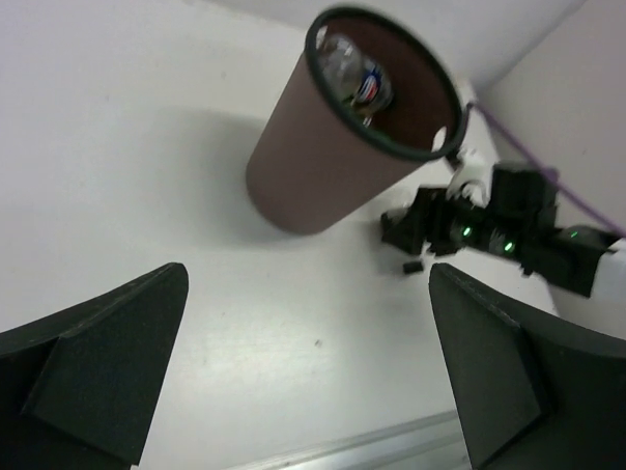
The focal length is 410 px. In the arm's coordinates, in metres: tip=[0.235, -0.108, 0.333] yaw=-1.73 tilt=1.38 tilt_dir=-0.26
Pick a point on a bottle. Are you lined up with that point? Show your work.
Bottle: at (360, 83)
Where the gripper would land if lowered vertically: (168, 374)
Gap right in the image ≈ 0.114 m
Gap up in the image ≈ 0.265 m
Image right, in the arm's axes = (cos(yaw), sin(yaw)) = (cos(-1.73), sin(-1.73)) = (-0.159, -0.987)
Image up, in the arm's axes = (-sin(yaw), cos(yaw)) = (0.987, -0.159)
Move = gap right * image right + gap up * image up = 0.114 * (-0.159, -0.987) + 0.265 * (0.987, -0.159) = (0.243, -0.155) m
Goal = tip + move = (0.235, -0.108) + (0.243, -0.155) = (0.478, -0.263) m
Distance to move = sqrt(0.243^2 + (-0.155)^2) = 0.288 m
Lined up (within 0.02 m)? 0.288 >= 0.02, so no
